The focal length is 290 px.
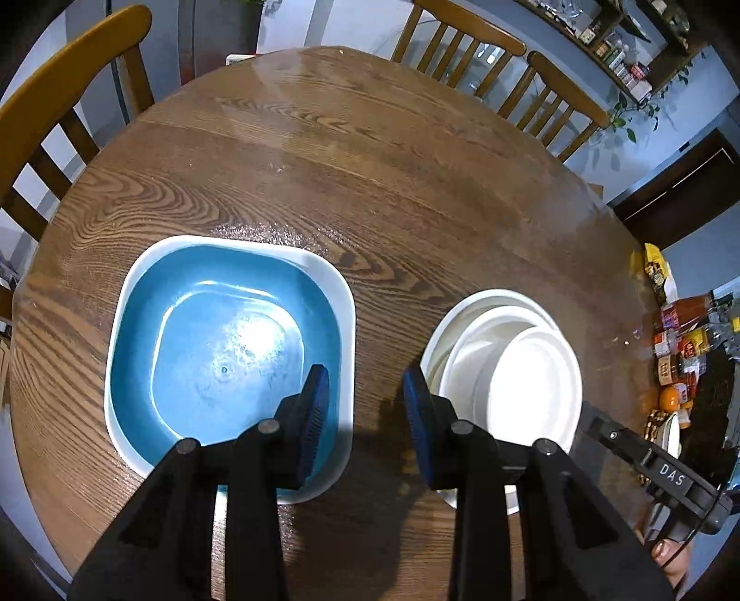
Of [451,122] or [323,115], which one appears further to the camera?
[451,122]

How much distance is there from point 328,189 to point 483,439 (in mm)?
215

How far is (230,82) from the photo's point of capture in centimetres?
24.1

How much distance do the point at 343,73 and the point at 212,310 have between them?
36.6 centimetres

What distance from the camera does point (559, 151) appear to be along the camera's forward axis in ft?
3.324

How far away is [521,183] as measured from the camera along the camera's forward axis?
1.084 ft

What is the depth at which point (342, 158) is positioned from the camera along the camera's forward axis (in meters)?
0.241

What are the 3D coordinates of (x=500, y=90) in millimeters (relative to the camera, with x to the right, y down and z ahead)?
(562, -922, 886)

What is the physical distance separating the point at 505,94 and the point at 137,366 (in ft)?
4.622

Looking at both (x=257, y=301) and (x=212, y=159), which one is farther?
(x=212, y=159)

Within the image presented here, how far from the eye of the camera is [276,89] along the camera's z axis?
0.254 metres

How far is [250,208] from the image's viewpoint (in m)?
0.196

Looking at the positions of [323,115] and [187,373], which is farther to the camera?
[323,115]

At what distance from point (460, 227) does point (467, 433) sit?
0.221 metres

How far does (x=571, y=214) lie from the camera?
362 mm

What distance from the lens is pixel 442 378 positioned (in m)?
0.129

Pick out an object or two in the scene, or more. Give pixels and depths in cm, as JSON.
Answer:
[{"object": "blue dish", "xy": [218, 352], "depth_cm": 14.5}, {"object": "white square dish", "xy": [345, 296], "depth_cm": 16.6}]

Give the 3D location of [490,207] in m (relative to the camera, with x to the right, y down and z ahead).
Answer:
(0.133, -0.105, 0.284)
